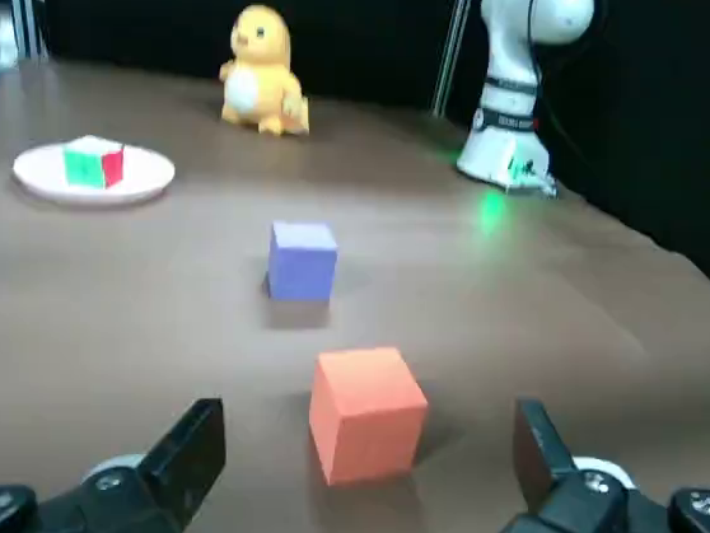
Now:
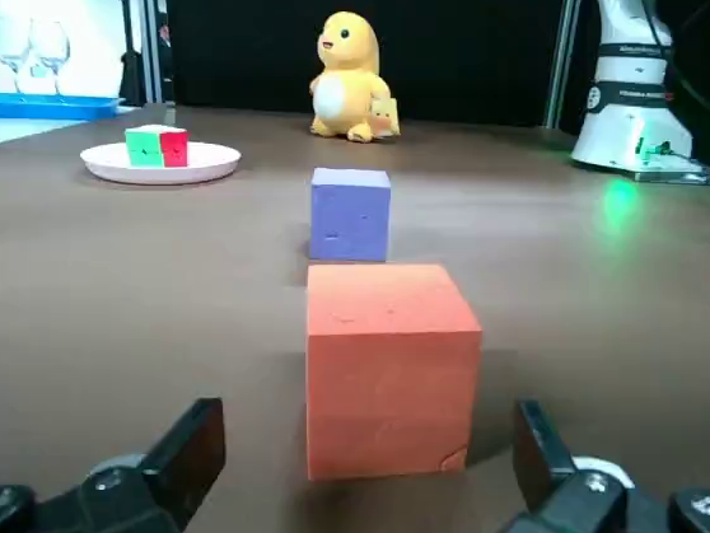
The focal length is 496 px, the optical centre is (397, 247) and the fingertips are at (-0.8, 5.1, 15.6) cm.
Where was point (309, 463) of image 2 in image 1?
[329, 477]
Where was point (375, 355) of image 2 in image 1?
[373, 423]
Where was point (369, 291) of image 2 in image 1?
[361, 377]
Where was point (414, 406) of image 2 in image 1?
[388, 444]
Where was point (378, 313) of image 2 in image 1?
[371, 396]
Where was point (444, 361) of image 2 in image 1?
[407, 421]
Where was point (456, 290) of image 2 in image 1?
[409, 371]
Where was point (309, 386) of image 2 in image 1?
[338, 442]
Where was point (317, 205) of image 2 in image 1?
[278, 262]
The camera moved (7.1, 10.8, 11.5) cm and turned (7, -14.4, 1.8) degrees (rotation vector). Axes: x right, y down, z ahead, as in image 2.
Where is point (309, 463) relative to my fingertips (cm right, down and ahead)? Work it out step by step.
In image 1: (329, 477)
Lens distortion: small
Without the rotation = (329, 477) rotated by (-7, 14.4, -1.8) degrees = (463, 556)
Parallax in x = 463 - 309 = 154 px
Pixels from centre = 463 - 397 = 66 px
Depth = (focal length × move right - pixels from centre × move ahead) / parallax = (496 × 7.1 - 66 × 11.5) / 154 = (3521.6 - 759) / 154 = 2762.6 / 154 = 17.9 cm
Right of the camera = (x - centre x) × depth / focal length = (309 - 397) × 17.9 / 496 = -3.2 cm
Down from the camera = (y - centre y) × depth / focal length = (463 - 247) × 17.9 / 496 = 7.8 cm
Offset = (right, down, depth) - fingertips = (-3.2, 7.8, 17.9) - (-0.8, 5.1, 15.6) = (-2.4, 2.7, 2.3) cm
Between the fingers? no
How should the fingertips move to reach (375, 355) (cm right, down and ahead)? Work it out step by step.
In image 1: (373, 423)
Lens distortion: small
Without the rotation = (373, 423) rotated by (-7, 14.4, -1.8) degrees = (508, 498)
Parallax in y = 498 - 355 = 143 px
Pixels from centre = 498 - 247 = 251 px
Depth = (focal length × move down - pixels from centre × move ahead) / parallax = (496 × 10.8 - 251 × 11.5) / 143 = (5356.8 - 2886.5) / 143 = 2470.3 / 143 = 17.3 cm
Right of the camera = (x - centre x) × depth / focal length = (375 - 397) × 17.3 / 496 = -0.8 cm
Down from the camera = (y - centre y) × depth / focal length = (355 - 247) × 17.3 / 496 = 3.8 cm
Offset = (right, down, depth) - fingertips = (-0.8, 3.8, 17.3) - (-0.8, 5.1, 15.6) = (0.0, -1.3, 1.7) cm
Between the fingers? no
